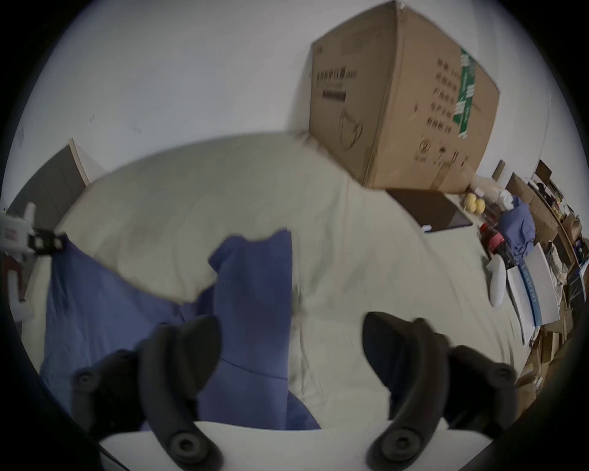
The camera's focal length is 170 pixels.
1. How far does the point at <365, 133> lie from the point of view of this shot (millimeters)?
The point at <365, 133> has a depth from the camera of 339 millimeters.
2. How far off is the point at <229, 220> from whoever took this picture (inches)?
The distance between the lens and the point at <229, 220> is 11.6 inches.
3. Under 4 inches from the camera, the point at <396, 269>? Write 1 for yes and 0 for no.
0
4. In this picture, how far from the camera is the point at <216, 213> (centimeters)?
The distance from the camera to the point at <216, 213> is 30.6 centimeters.
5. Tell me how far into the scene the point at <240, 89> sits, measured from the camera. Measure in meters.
The distance from the camera to the point at <240, 89> is 0.589 meters.
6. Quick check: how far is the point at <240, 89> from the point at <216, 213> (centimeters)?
distance from the point at <240, 89> to the point at <216, 213> is roughly 69.7 centimeters
